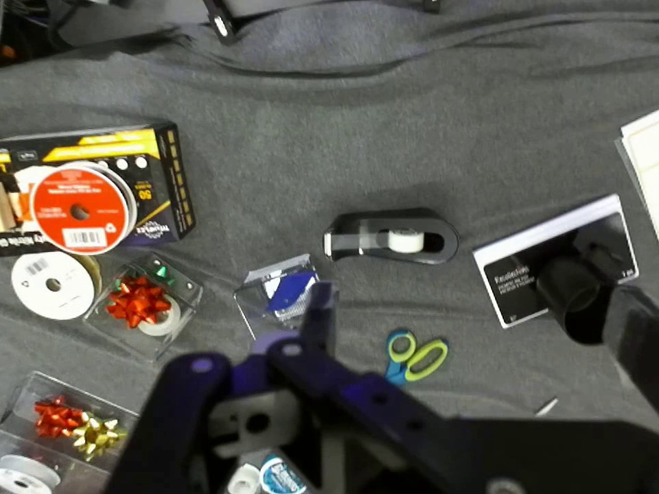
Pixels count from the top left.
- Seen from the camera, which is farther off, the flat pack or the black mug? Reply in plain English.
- The flat pack is further.
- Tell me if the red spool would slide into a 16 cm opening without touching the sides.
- yep
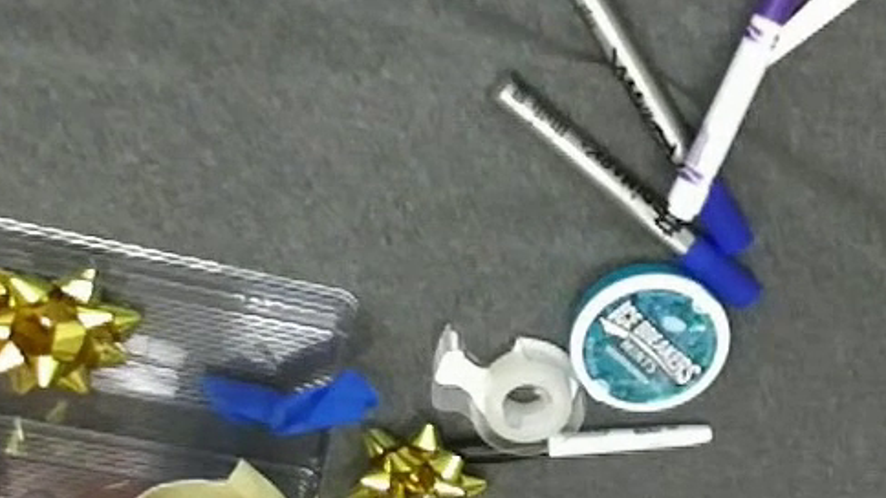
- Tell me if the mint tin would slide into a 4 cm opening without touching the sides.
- nope
